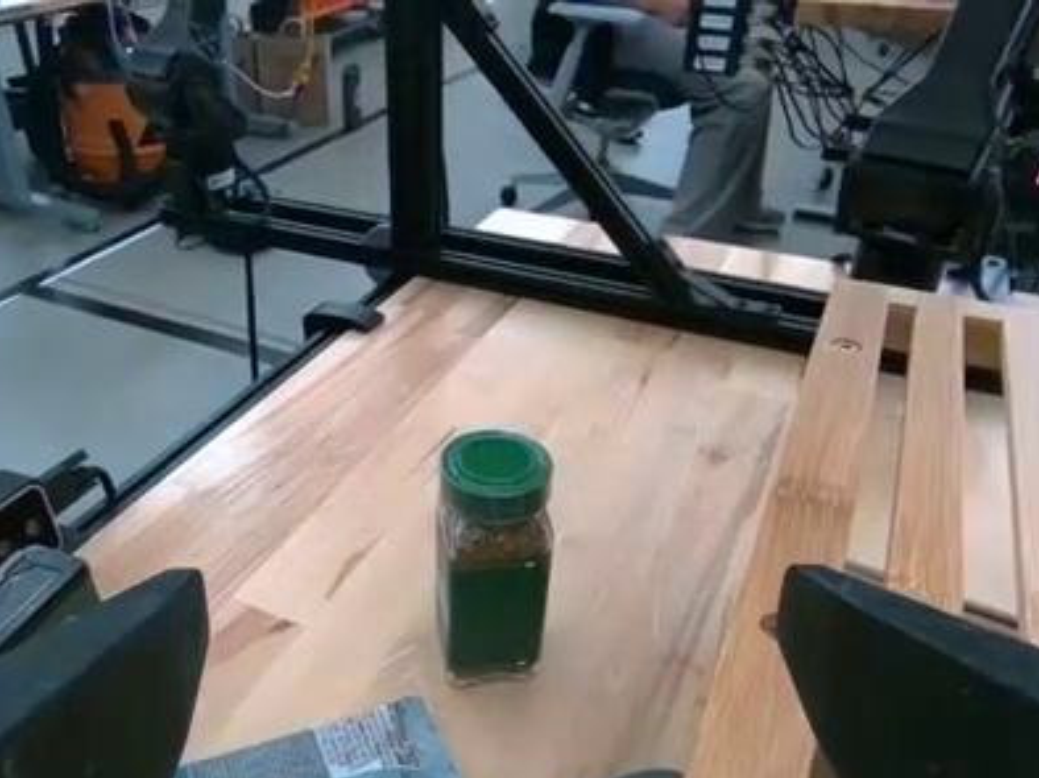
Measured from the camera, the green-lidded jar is 0.33 m away.
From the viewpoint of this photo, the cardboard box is 3.38 m away.
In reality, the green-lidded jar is 0.04 m wide.
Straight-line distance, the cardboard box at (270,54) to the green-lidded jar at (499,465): 3.52 m.
